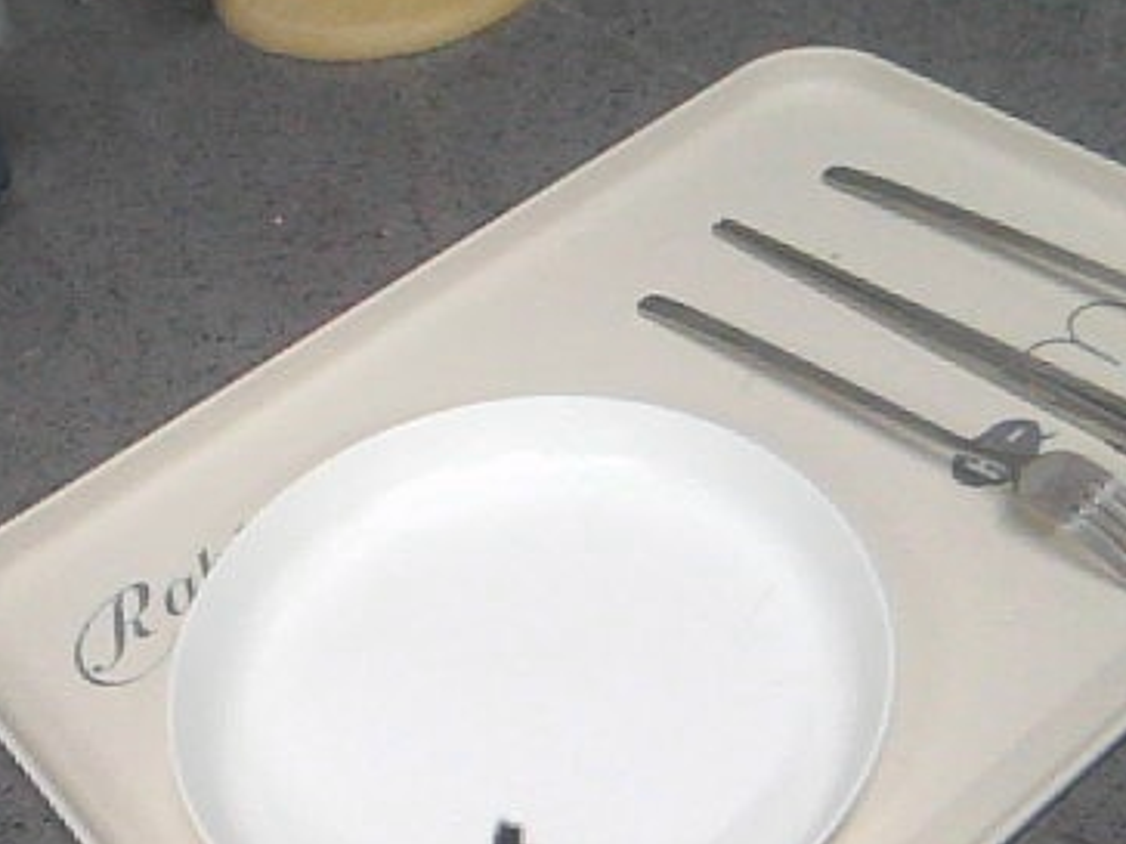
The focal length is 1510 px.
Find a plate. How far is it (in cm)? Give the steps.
Position in the image: (580, 622)
Endpoints: (171, 712), (892, 652)
Size in the image = √((892 − 171)² + (712 − 652)²) = 723 px
Physical size ≈ 18.3 cm
Depth = focal length × physical size / size in the image = 1510 × 18.3 / 723 = 38.2 cm
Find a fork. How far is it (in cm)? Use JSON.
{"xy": [1059, 486], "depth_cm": 41.1}
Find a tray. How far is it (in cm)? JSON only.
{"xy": [1031, 656], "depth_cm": 38.4}
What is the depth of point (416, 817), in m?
0.377
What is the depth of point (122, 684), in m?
0.420
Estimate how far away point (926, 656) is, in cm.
38.9
